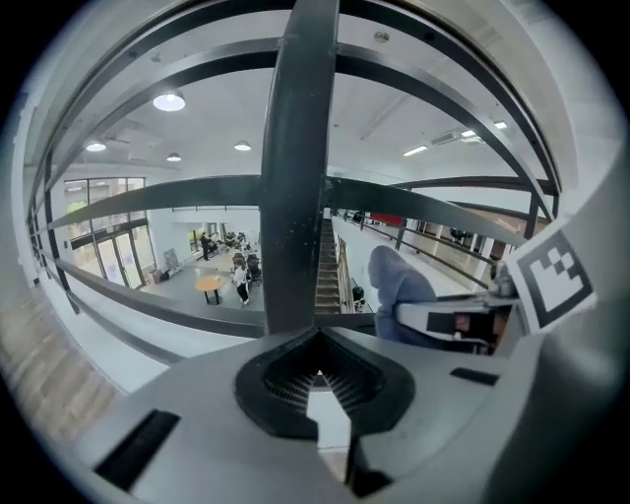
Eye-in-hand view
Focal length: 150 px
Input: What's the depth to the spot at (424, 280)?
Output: 166 mm
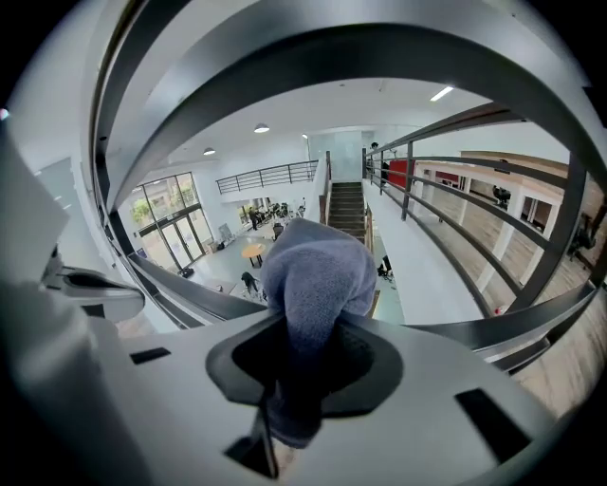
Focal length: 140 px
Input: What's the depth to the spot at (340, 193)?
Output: 5191 mm
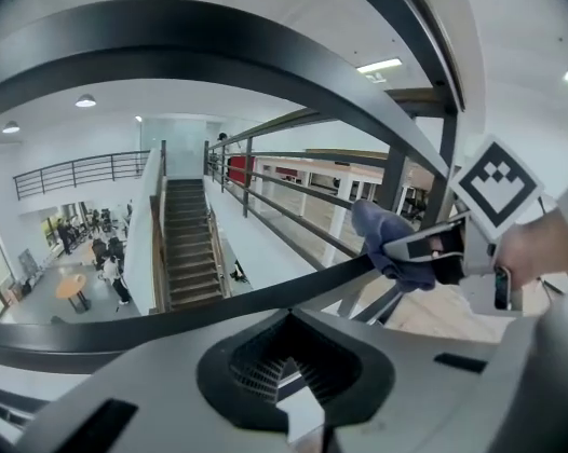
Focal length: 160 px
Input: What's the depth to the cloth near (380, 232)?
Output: 207 mm
